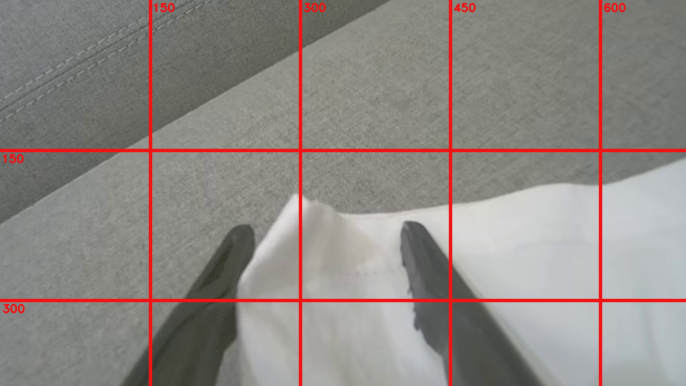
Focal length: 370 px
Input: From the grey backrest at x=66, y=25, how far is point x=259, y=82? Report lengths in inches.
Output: 5.2 inches or so.
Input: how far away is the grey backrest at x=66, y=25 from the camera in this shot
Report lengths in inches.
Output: 7.9 inches or so.
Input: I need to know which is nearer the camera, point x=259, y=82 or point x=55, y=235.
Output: Should be point x=55, y=235.
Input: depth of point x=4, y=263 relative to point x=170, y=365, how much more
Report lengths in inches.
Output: Approximately 2.4 inches.
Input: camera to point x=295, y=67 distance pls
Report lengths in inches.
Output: About 6.4 inches.
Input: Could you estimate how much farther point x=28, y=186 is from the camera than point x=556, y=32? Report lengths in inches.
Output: Roughly 2.7 inches.
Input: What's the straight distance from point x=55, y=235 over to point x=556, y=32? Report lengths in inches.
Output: 7.8 inches or so.
